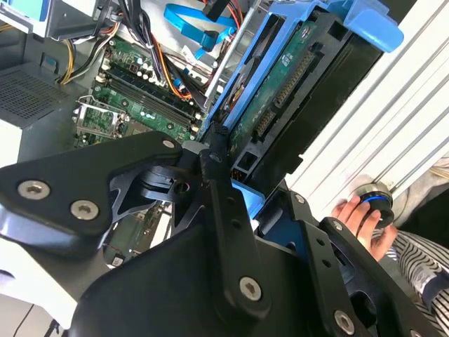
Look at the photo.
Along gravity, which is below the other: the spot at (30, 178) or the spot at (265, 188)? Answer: the spot at (265, 188)
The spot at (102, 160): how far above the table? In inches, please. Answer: 13.3 in
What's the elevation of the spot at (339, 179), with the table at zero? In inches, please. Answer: 0.0 in
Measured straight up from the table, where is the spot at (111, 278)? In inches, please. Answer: 14.7 in
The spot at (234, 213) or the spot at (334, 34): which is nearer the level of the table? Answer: the spot at (334, 34)
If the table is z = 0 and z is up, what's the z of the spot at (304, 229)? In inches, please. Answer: 13.2 in
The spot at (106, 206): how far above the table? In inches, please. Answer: 14.1 in
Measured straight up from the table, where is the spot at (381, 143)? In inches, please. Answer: 0.0 in
